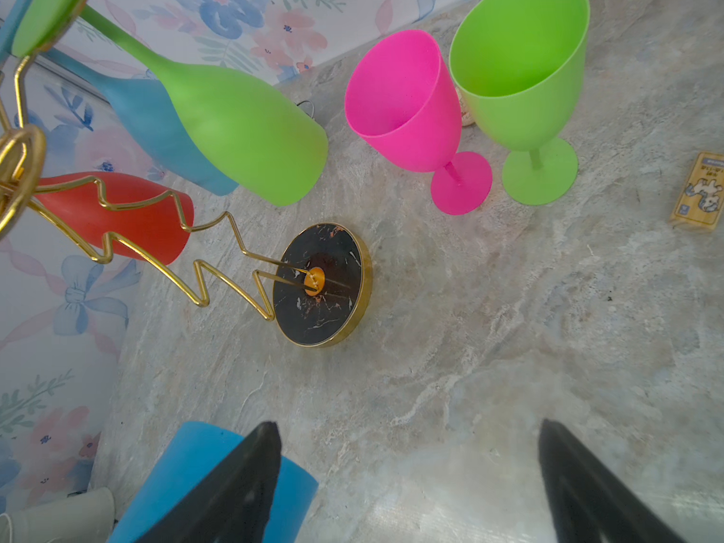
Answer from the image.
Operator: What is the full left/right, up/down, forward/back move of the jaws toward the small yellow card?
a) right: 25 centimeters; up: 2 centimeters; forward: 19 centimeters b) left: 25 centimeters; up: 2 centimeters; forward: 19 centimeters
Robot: a
